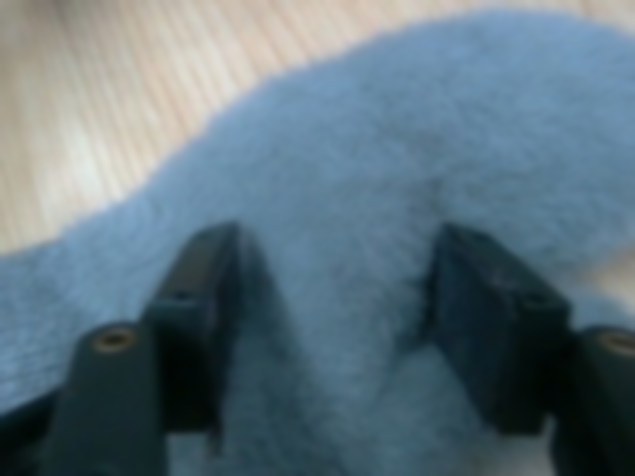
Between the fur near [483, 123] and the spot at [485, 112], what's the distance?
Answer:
3 millimeters
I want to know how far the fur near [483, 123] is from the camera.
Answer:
102 millimeters
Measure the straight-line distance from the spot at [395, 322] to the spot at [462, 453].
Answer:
25 millimeters
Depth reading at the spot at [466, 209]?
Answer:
97 millimeters
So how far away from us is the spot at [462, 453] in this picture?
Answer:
84 millimeters
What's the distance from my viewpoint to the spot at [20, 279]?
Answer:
102 millimeters
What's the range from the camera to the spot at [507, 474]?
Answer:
87 millimeters
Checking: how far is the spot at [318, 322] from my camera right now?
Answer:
87 millimeters
